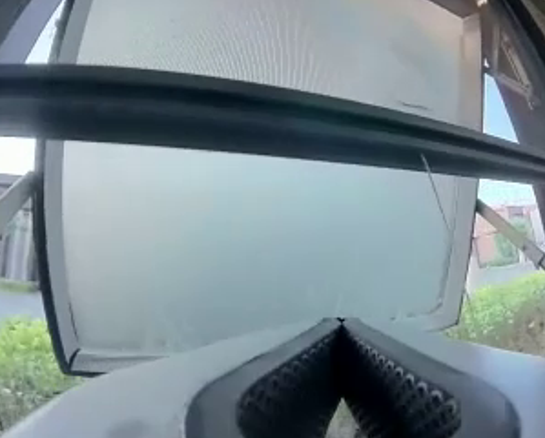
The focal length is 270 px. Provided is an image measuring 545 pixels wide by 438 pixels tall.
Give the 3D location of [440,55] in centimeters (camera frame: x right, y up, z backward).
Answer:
(35.4, 35.6, -46.1)

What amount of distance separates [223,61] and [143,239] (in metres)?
0.29

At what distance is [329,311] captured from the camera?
496mm

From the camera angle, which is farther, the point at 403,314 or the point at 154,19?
the point at 403,314

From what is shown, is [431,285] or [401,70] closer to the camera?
[401,70]

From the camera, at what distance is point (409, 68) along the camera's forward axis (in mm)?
453

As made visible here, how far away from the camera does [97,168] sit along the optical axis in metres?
0.38

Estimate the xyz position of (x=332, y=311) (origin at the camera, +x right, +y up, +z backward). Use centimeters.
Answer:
(10.7, -17.3, -49.7)

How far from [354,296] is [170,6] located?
58.9 centimetres

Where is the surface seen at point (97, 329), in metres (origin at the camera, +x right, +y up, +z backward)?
(-0.281, -0.177, -0.412)

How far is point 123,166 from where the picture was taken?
388mm

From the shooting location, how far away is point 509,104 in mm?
411

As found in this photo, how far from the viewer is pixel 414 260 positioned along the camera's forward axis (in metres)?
0.53

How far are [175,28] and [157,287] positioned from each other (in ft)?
1.29

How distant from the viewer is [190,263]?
0.43m

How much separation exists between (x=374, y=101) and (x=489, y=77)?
0.30 m

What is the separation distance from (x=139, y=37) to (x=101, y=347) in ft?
1.57

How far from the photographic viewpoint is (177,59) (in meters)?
0.38

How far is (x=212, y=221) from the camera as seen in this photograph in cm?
42.9

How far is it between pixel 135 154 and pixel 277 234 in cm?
24.8

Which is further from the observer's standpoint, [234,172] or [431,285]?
[431,285]
